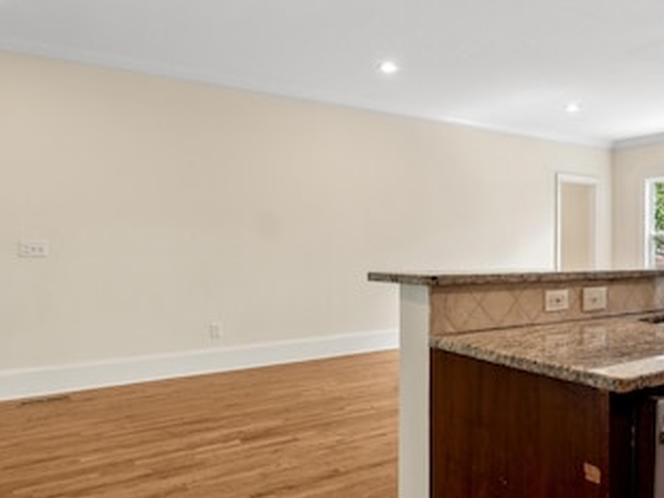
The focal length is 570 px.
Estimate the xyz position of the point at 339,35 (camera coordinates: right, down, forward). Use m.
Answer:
(0.09, -1.54, 4.24)

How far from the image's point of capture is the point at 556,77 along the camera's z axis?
4.89 m

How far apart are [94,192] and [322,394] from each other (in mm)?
2420

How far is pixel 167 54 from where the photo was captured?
4922 mm

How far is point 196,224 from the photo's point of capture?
17.6ft

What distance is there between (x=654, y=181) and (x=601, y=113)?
1.87 m

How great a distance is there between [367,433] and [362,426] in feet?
0.43

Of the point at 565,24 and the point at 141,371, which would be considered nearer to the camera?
the point at 565,24

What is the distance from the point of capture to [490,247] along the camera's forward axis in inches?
271

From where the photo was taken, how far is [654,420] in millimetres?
1039

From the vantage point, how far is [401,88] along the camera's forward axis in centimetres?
552

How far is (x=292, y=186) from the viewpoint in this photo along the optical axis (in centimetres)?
575

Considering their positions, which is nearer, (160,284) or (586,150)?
(160,284)

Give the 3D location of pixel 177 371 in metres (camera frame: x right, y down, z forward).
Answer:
(-1.23, 1.04, 5.25)

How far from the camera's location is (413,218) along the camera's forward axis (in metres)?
6.36

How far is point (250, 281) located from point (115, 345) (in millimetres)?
1177

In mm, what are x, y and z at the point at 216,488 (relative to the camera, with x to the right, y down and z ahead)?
(-508, 1126, 2855)

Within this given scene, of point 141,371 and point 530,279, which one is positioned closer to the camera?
point 530,279

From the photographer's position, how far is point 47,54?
193 inches

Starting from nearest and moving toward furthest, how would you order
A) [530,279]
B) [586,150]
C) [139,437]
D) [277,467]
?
[530,279]
[277,467]
[139,437]
[586,150]

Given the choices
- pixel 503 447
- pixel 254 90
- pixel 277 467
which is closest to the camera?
pixel 503 447

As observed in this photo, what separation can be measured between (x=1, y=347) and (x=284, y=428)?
7.70ft

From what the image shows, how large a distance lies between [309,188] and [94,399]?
8.36 feet
